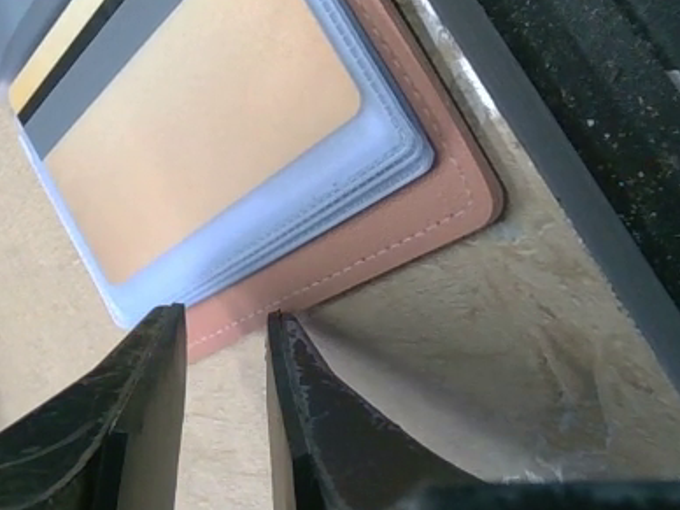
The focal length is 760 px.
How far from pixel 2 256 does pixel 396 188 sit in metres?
0.146

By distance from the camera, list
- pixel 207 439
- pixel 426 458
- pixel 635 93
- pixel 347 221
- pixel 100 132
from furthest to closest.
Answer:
pixel 207 439
pixel 100 132
pixel 347 221
pixel 635 93
pixel 426 458

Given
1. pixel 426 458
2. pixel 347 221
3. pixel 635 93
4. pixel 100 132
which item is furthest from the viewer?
pixel 100 132

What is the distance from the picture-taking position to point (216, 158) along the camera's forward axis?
0.457 feet

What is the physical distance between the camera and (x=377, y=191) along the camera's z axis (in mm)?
125

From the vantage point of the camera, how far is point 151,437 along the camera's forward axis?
3.70 inches

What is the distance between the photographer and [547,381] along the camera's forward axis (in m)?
0.129

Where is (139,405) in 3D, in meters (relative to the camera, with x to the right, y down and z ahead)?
(-0.026, 0.019, 0.095)

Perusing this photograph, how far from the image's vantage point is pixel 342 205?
12.9 centimetres

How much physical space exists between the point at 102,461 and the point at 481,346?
0.075m

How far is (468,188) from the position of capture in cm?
12.0

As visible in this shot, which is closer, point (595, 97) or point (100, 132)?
point (595, 97)

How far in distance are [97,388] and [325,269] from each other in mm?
55

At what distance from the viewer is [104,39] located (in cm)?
14.5

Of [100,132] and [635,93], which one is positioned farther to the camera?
[100,132]

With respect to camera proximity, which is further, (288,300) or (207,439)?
(207,439)

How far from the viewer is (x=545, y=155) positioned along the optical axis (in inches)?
4.70

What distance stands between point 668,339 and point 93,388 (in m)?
0.084

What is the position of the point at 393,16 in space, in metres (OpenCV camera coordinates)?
(0.008, -0.037, 0.115)

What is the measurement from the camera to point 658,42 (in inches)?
3.89

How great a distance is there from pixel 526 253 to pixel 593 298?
0.039ft

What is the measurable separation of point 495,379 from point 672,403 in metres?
0.028

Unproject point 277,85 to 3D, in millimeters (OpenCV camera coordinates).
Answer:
(-11, -29, 126)
